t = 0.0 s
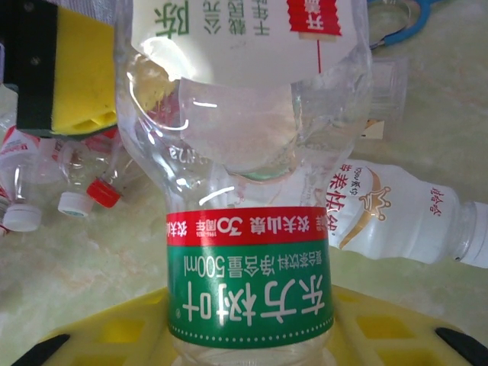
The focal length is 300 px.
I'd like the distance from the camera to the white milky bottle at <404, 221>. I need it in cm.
17.9 centimeters
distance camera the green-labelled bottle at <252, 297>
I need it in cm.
6.2 centimeters
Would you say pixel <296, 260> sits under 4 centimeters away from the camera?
no
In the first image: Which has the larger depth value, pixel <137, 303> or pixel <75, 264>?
pixel <75, 264>
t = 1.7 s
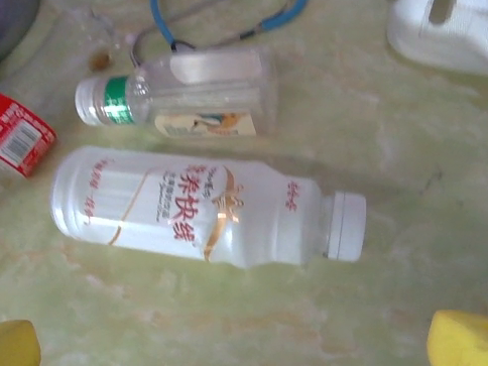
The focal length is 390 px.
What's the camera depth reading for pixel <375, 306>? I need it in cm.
24.8 centimeters
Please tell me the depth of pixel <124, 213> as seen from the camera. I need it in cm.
23.4 centimeters
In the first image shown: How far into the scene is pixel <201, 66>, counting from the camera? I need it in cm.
7.0 centimeters
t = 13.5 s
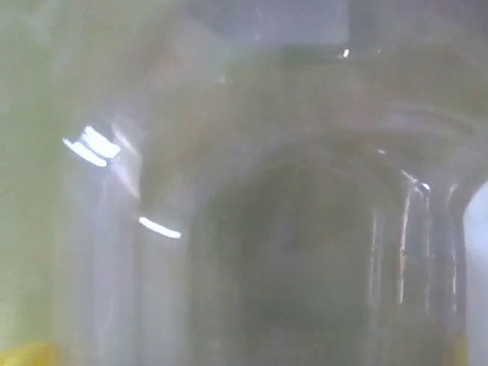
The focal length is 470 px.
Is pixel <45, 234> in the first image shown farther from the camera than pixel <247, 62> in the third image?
yes
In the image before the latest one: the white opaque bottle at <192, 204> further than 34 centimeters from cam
no
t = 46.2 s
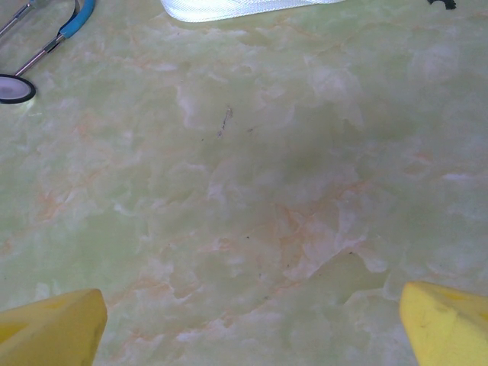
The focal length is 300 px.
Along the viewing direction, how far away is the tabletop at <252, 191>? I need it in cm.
21.7 centimeters
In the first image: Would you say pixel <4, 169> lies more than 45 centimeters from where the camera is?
no
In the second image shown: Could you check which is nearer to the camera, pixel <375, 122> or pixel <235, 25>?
pixel <375, 122>
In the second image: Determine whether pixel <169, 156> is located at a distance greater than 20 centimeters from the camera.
yes
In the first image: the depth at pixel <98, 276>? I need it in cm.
29.5 centimeters
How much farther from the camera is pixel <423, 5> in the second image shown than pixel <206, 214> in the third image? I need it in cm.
18.0 centimeters
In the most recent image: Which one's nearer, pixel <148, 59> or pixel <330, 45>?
pixel <330, 45>
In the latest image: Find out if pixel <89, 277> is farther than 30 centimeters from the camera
no
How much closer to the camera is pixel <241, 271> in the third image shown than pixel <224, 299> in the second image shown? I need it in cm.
17.1 centimeters
